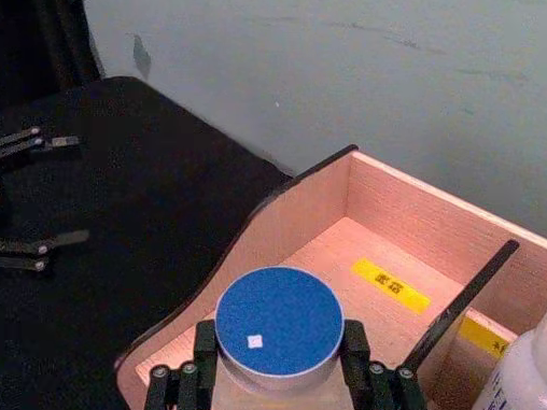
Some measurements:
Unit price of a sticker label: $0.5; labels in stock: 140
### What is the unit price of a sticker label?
$0.5

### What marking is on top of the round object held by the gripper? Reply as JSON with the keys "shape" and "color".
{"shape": "square", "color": "white"}

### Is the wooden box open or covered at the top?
Open at the top

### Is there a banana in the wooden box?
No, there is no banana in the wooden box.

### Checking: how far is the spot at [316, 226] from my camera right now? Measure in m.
0.284 m

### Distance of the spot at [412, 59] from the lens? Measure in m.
0.305 m

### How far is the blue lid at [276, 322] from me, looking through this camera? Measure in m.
0.146 m

